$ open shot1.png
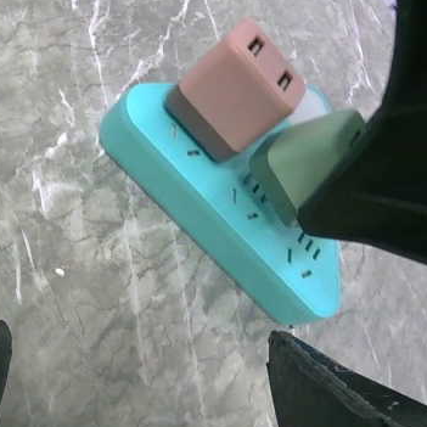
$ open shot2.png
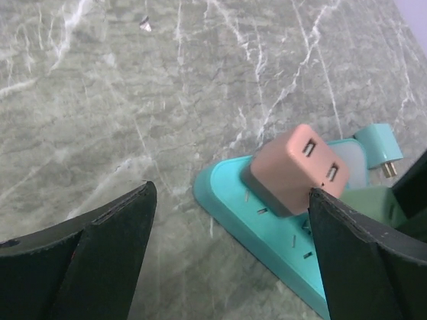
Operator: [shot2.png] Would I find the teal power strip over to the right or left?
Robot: Right
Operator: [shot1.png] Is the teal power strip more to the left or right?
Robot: Right
